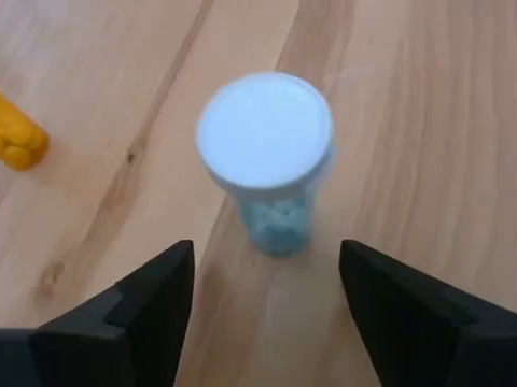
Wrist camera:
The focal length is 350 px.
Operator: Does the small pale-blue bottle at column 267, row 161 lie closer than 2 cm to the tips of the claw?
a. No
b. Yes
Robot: a.
